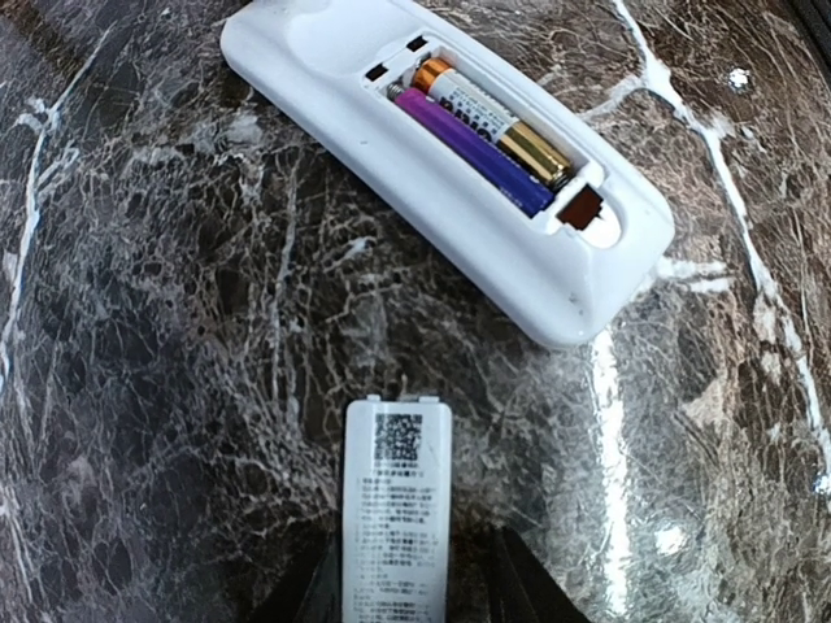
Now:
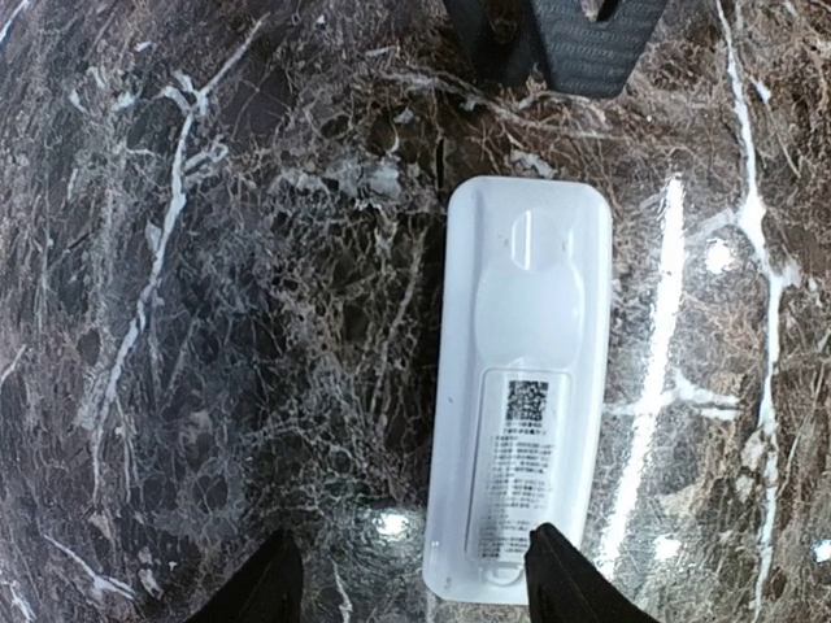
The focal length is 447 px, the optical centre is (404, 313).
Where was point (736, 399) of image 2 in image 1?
[722, 264]
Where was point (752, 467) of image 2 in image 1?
[771, 340]
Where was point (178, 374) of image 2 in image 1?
[48, 417]
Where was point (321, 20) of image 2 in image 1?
[166, 11]
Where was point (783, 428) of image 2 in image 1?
[785, 287]
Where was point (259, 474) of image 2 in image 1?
[159, 524]
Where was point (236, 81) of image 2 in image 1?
[86, 86]
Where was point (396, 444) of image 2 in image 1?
[318, 434]
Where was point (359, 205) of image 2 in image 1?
[218, 160]
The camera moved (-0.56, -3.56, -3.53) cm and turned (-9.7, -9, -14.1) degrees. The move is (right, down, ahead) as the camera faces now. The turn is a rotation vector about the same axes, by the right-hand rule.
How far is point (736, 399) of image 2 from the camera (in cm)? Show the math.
In image 1: (722, 264)
Lens distortion: too large to triangulate
Depth by eye ~ 12.4 cm
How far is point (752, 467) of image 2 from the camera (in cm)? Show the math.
In image 1: (771, 340)
Lens distortion: too large to triangulate
Depth by eye ~ 12.2 cm
